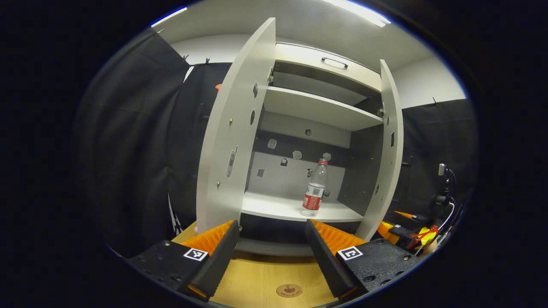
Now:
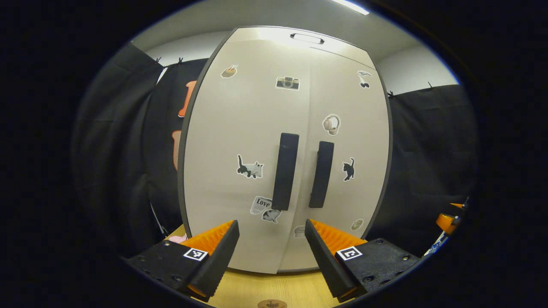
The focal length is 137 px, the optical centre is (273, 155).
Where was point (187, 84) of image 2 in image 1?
[216, 86]
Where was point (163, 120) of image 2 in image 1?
[189, 118]
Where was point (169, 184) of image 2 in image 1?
[189, 179]
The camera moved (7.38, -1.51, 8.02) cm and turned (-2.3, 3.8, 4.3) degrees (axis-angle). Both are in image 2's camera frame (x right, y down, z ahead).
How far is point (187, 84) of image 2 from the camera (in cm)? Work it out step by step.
In image 1: (216, 86)
Lens distortion: too large to triangulate
Estimated depth ≈ 69.7 cm
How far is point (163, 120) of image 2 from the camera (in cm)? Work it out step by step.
In image 1: (189, 118)
Lens distortion: too large to triangulate
Estimated depth ≈ 66.4 cm
